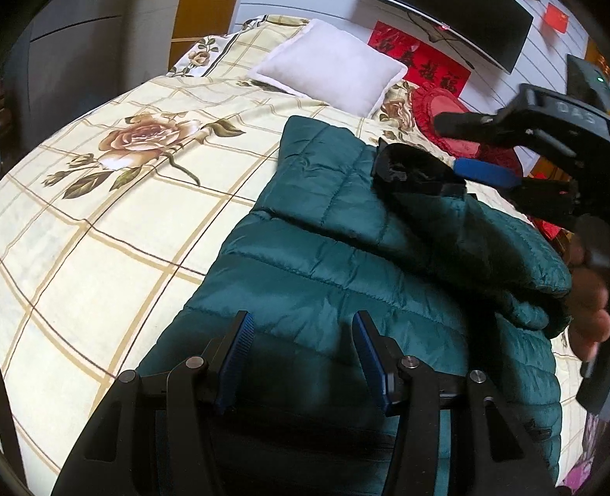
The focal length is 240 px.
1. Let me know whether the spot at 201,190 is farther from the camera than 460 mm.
no
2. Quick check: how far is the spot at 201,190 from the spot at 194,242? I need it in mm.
71 mm
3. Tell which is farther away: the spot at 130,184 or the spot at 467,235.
the spot at 130,184
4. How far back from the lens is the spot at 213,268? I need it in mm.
149 mm
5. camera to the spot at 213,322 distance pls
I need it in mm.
119 mm
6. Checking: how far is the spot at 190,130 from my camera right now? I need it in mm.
306 mm
